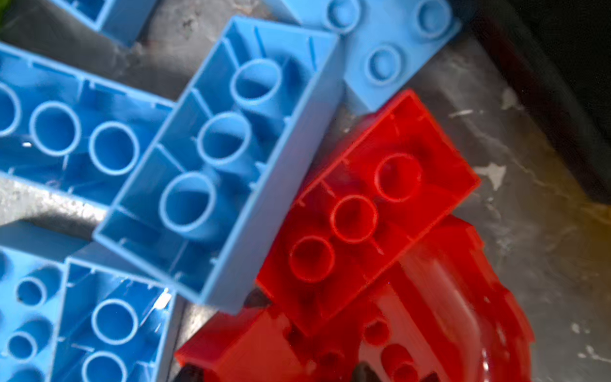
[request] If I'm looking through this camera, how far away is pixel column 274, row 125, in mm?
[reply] Approx. 81 millimetres
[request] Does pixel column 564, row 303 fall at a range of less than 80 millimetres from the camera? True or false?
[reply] False
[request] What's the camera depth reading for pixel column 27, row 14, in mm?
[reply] Approx. 96 millimetres
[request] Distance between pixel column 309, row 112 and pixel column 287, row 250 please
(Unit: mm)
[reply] Approx. 36 millimetres
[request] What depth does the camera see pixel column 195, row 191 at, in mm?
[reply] Approx. 75 millimetres
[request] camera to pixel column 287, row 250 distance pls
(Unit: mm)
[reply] Approx. 91 millimetres
